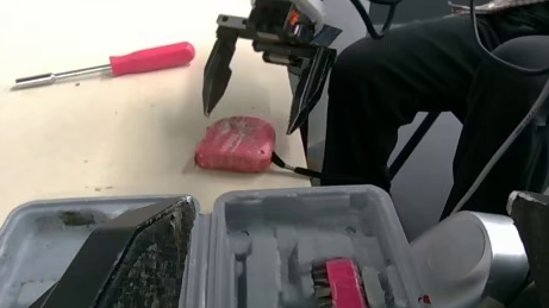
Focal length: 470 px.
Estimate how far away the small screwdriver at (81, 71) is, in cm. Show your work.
Physical span ≈ 17.7 cm
Endpoints: (15, 84), (194, 51)
Span in pixels = sqrt((194 - 15)^2 + (84 - 51)^2) = 182 px
Depth = focal length * physical span / span in pixels = 470 * 17.7 / 182 = 45.7 cm
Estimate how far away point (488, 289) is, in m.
0.378
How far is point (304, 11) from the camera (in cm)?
36.5
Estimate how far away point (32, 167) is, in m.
0.361
